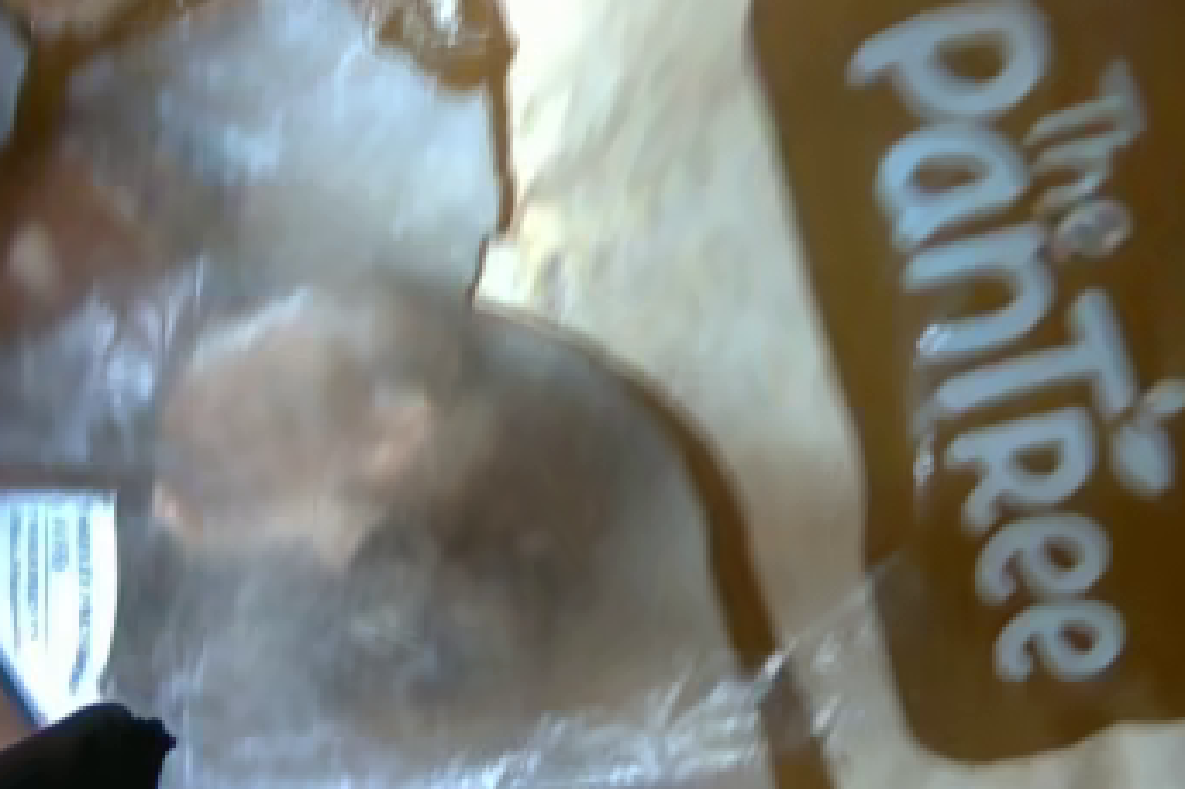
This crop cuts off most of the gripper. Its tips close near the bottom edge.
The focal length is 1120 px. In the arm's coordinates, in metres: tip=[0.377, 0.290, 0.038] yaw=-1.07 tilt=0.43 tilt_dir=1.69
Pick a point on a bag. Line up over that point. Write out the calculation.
Bag: at (483, 325)
Where the gripper would land: (874, 585)
Error right in the picture ≈ -0.048 m
Error up in the picture ≈ 0.027 m
Picture right, in the arm's axes = (cos(yaw), sin(yaw)) = (cos(-1.07), sin(-1.07)) = (0.480, -0.877)
Picture up, in the arm's axes = (-sin(yaw), cos(yaw)) = (0.877, 0.480)
Move = error right * picture right + error up * picture up = -0.048 * (0.480, -0.877) + 0.027 * (0.877, 0.480) = (0.001, 0.055) m
Goal = tip + move = (0.377, 0.290) + (0.001, 0.055) = (0.378, 0.345) m
Length of the move = sqrt(0.001^2 + 0.055^2) = 0.055 m
Lined up to begin with (within 0.02 m)? 0.055 >= 0.02, so no
